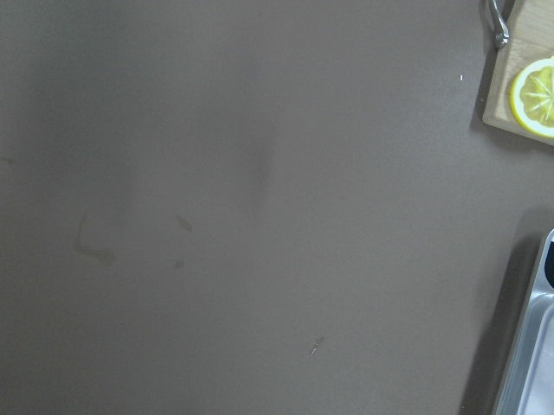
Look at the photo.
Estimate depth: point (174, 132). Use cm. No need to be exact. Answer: Roughly 29 cm from the viewpoint.
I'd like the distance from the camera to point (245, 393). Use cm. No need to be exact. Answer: Depth: 29 cm.
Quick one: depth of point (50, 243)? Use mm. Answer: Somewhere near 281 mm.
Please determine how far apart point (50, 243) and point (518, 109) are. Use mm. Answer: Just about 347 mm.
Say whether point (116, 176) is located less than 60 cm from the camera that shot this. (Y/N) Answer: Y.
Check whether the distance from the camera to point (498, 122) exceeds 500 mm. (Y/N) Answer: N.
